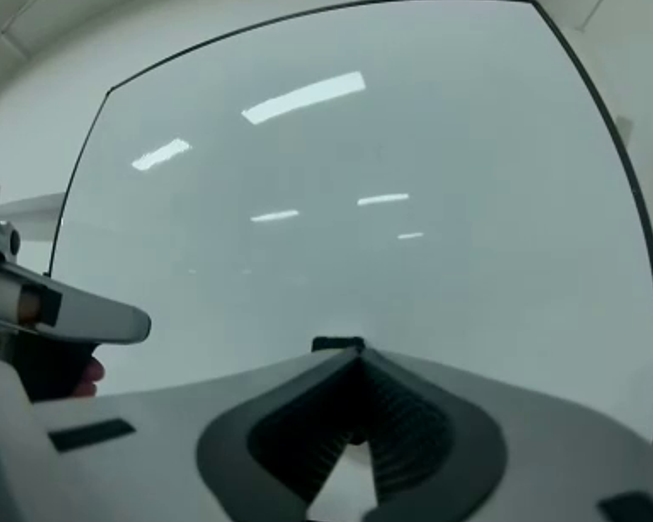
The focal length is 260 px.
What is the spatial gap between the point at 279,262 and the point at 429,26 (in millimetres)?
485

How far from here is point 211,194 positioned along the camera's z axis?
36.9cm

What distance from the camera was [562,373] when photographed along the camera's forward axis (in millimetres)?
211

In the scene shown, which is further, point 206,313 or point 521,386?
point 206,313

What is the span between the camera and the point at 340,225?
1.006 feet

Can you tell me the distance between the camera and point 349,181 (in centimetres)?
31.3

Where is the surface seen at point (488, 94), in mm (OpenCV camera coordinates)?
(233, -238, 277)

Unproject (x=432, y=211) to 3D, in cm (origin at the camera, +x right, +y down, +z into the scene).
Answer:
(12.4, -5.6, 27.8)

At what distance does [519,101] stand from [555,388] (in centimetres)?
38.5

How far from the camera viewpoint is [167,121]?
442 mm

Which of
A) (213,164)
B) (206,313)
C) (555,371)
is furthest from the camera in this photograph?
(213,164)

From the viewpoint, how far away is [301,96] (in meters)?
0.359

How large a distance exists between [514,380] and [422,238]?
0.189 metres

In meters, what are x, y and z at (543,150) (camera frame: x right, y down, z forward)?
(0.285, -0.139, 0.246)

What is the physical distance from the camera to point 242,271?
332 mm

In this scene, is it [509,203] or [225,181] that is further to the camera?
[225,181]

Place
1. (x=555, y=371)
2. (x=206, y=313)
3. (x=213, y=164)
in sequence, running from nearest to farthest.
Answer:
(x=555, y=371), (x=206, y=313), (x=213, y=164)

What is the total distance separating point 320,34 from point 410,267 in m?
0.465

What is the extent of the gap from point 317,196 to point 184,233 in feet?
0.701

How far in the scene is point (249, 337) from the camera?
1.038 feet

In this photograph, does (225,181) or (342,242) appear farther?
(225,181)

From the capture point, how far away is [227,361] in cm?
31.9

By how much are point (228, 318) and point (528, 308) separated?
356 mm
